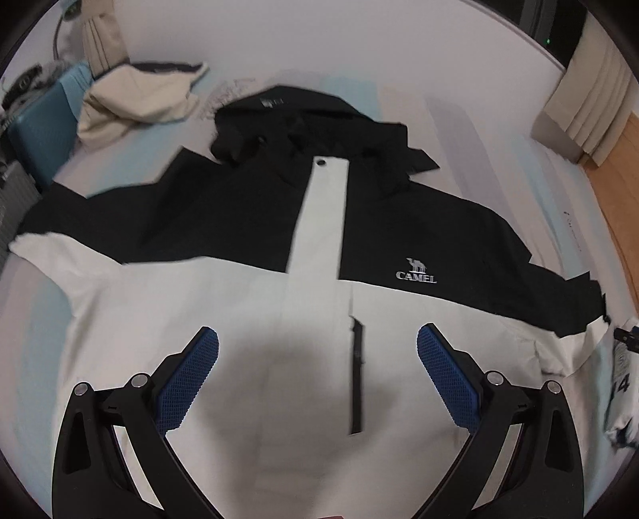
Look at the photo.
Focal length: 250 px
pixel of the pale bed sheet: (459, 120)
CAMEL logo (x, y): (416, 272)
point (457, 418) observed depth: 6.7 cm
